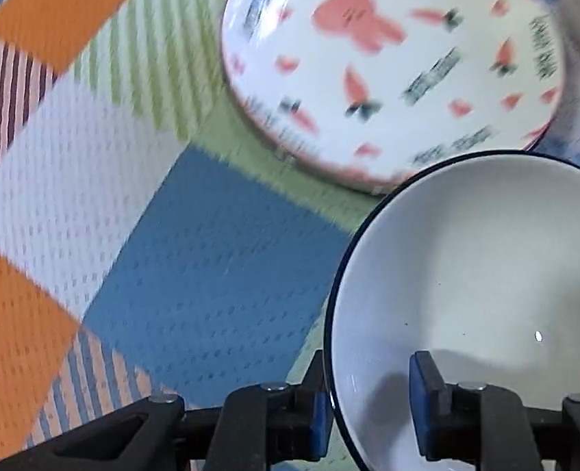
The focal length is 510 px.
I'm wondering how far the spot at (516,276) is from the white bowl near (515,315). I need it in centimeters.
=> ~1.4 centimetres
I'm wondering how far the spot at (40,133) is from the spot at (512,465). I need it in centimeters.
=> ~33.8 centimetres
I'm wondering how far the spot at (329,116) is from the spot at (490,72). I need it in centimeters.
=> ~10.5 centimetres
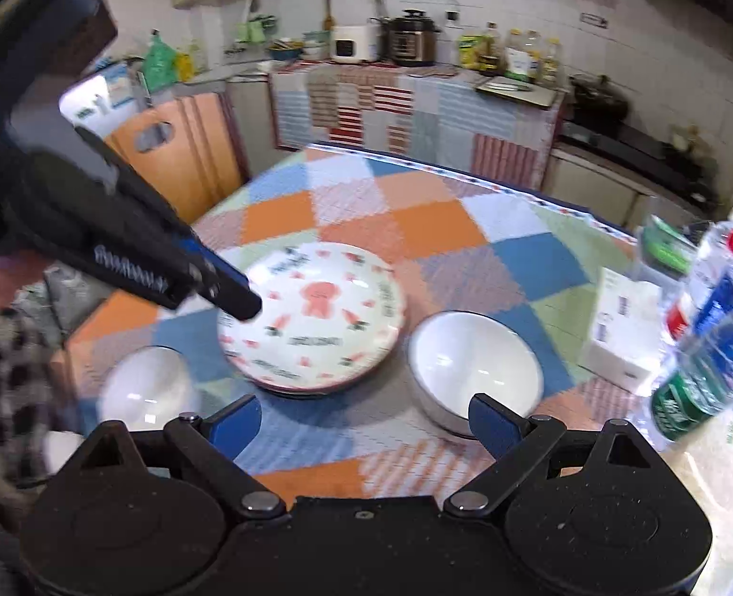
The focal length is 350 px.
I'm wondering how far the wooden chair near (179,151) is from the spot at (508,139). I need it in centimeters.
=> ~109.5 centimetres
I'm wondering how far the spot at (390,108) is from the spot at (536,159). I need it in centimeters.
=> ~62.4 centimetres
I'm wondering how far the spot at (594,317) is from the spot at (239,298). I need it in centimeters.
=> ~35.8 centimetres
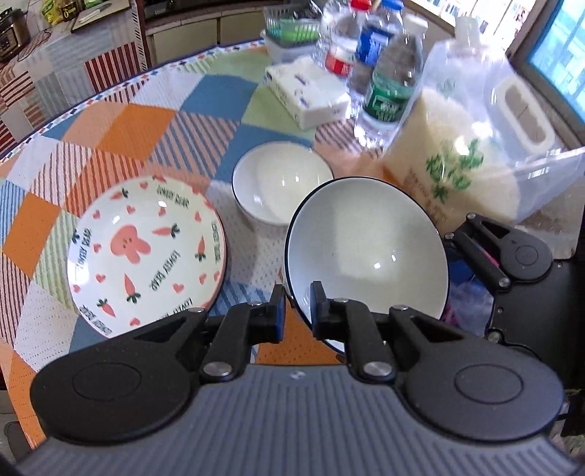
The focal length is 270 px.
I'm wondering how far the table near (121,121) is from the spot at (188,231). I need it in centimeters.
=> ~29.6 centimetres
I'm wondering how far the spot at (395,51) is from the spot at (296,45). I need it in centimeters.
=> ~25.4 centimetres
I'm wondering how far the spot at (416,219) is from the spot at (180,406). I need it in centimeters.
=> ~17.4 centimetres
